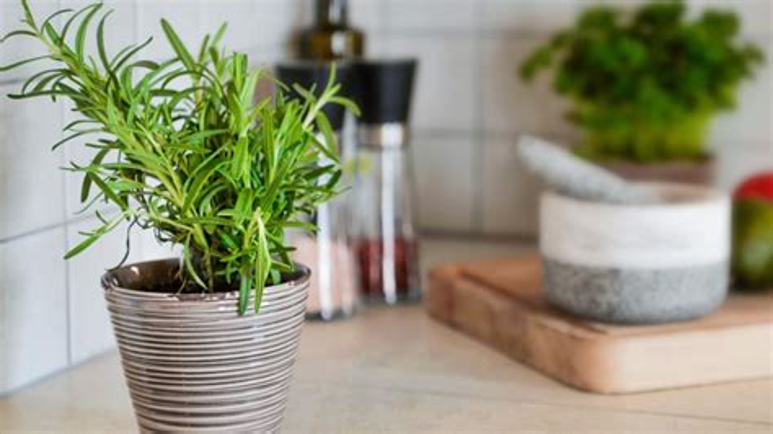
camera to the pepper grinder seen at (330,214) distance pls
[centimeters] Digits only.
171.2
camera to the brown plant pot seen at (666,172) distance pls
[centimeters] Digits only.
190.5
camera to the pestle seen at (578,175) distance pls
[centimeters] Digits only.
157.3
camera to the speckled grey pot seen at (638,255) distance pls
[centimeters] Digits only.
154.3
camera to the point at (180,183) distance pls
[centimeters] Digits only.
130.6
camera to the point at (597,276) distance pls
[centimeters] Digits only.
155.2
